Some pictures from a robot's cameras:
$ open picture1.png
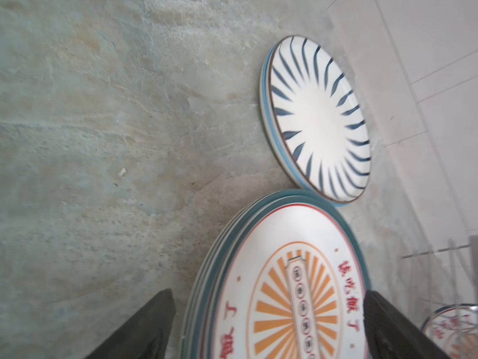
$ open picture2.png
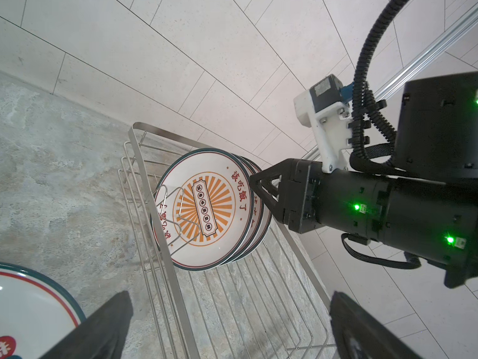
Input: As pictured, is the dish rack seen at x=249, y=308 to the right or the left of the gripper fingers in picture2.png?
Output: right
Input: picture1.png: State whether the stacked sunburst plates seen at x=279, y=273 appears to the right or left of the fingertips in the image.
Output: right
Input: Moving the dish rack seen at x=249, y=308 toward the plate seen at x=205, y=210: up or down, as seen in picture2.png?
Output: up
